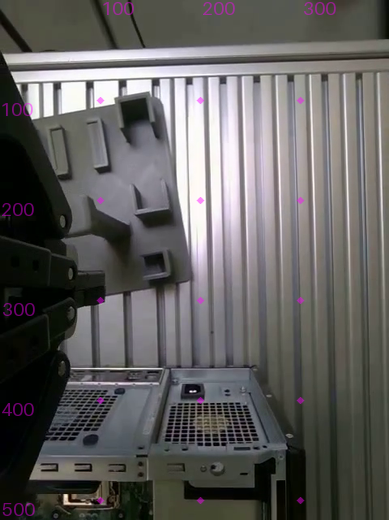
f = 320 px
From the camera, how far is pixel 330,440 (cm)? 36.5 cm
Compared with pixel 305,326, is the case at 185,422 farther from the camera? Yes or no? no
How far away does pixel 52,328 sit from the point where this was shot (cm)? 9.9 cm
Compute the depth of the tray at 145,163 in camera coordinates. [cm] 36.9 cm
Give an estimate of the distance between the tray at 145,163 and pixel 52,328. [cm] 30.1 cm
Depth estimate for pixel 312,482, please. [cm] 36.6 cm
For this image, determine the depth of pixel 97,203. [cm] 37.0 cm
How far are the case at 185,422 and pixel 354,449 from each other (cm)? 22.7 cm
